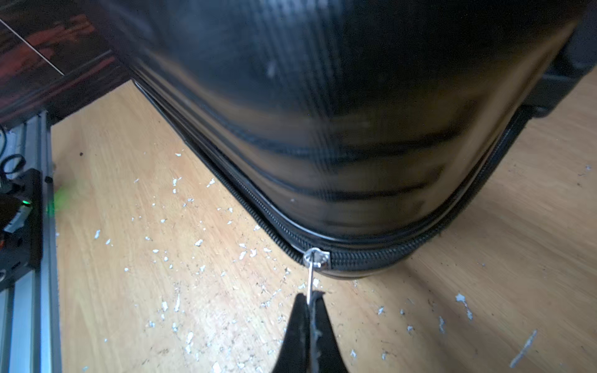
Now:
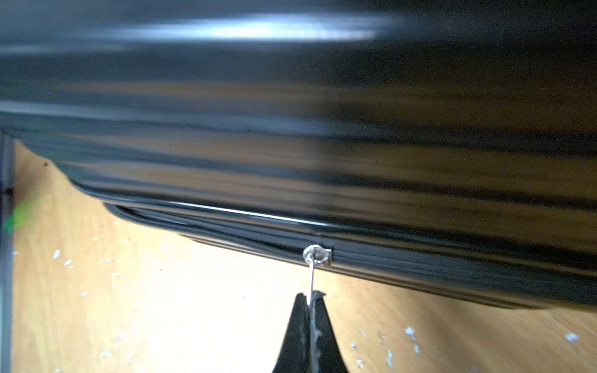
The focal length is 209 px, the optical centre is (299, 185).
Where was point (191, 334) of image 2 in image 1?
[234, 305]
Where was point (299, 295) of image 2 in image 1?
on the gripper
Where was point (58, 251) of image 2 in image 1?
[98, 231]
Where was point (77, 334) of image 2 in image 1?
[122, 306]
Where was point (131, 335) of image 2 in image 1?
[175, 306]
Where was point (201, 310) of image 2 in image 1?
[243, 282]
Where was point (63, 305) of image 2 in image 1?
[107, 280]
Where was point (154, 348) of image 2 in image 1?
[199, 318]
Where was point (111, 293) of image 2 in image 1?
[152, 269]
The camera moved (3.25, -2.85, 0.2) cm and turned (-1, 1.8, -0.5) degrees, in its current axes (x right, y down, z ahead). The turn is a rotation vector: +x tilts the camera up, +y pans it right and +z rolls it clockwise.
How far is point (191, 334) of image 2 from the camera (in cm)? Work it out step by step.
Match in image 1: (234, 305)
Lens distortion: small, but non-square pixels can throw off triangulation
Depth by eye ~ 19.3 cm
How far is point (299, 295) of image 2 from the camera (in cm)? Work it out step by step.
Match in image 1: it moves with the camera, so can't triangulate
Depth by eye ~ 9.0 cm
